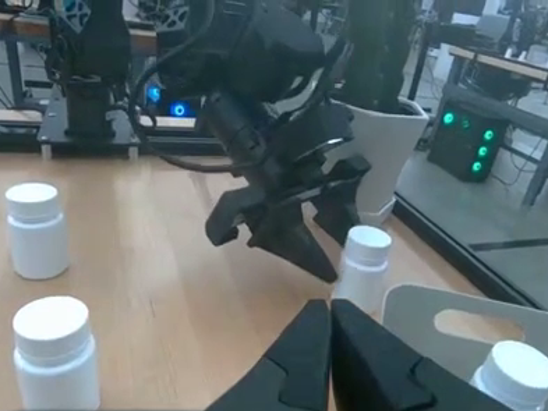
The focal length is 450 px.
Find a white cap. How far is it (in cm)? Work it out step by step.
Pixel: (368, 241)
Opposite edges: (346, 240), (388, 250)
Apparent span = √((388 − 346)² + (250 − 240)²) = 43 px
Actual span ≈ 3.5 cm
Distance from the camera = focal length × actual span ÷ apparent span = 450 × 3.5 ÷ 43 = 36.6 cm
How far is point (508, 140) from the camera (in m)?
3.607
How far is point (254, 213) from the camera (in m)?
0.368
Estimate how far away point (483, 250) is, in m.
2.571
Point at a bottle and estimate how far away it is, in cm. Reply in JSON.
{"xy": [56, 353], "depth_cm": 22.9}
